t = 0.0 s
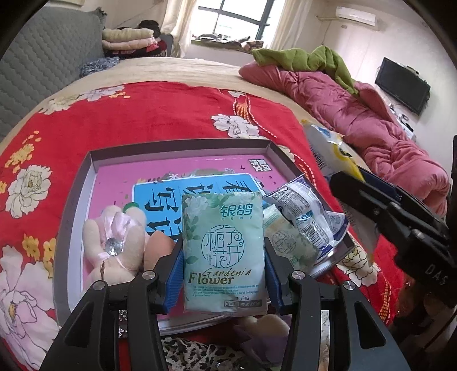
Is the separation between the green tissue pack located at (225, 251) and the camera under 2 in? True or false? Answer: false
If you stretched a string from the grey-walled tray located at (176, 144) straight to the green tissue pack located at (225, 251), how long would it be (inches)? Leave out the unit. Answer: 8
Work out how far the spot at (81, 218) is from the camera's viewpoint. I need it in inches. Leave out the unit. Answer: 6
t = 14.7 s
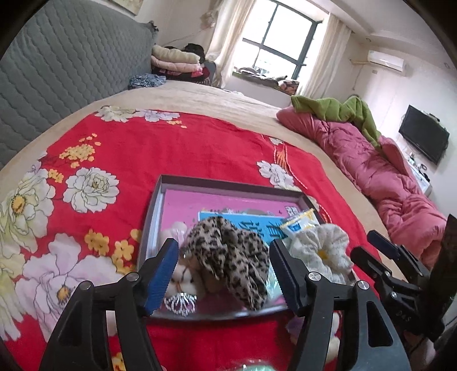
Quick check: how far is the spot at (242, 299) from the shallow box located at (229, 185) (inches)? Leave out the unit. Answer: 9
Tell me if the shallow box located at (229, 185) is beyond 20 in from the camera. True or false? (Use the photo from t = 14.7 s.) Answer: false
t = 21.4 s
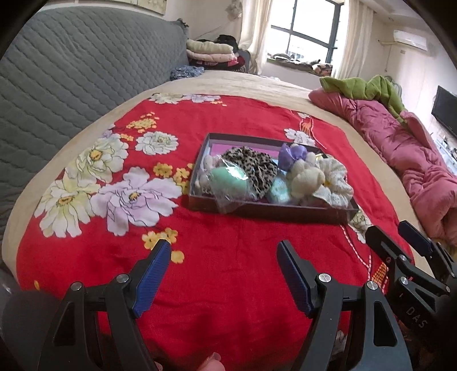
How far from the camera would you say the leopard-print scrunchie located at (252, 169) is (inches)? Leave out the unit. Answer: 11
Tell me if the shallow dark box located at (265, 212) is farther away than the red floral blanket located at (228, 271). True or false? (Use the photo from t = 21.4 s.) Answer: true
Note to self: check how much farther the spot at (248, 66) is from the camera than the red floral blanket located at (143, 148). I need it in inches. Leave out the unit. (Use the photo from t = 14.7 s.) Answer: 92
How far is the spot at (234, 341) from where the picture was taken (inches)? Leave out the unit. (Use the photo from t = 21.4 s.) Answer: 6
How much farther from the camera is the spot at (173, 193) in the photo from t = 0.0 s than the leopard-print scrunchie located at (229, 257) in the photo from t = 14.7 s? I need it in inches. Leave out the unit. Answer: 2
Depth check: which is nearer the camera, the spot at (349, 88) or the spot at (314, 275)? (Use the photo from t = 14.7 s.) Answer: spot at (314, 275)
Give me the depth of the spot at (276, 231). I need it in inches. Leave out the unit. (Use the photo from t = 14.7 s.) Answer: 12
